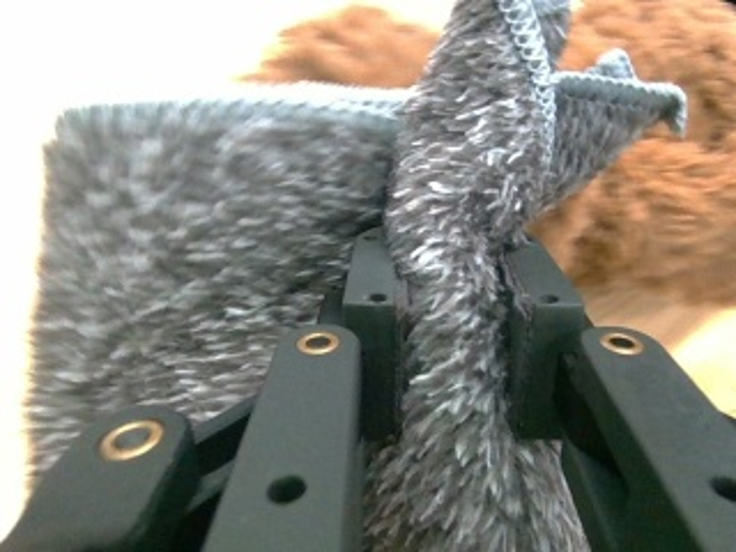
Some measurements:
How far off is the point at column 226, row 254 from whoever took this picture? Use a full sentence. The estimated depth of the point at column 226, row 254 from the camera is 4.2 inches.
How far off is the point at column 617, row 403 from whoever took this picture? Use a full sentence. The estimated depth of the point at column 617, row 403 from the camera is 2.4 inches.
How far off is the point at column 111, row 428 from whoever took this picture? Use a full sentence. The estimated depth of the point at column 111, row 428 from the camera is 2.5 inches.
How far off is the point at column 12, row 300 from whoever took this picture? Use a full sentence. The estimated depth of the point at column 12, row 300 from the camera is 7.8 inches.
How far off is the point at column 302, row 399 from whoever took this picture? Use a full sentence. The estimated depth of the point at column 302, row 399 from the camera is 2.6 inches.
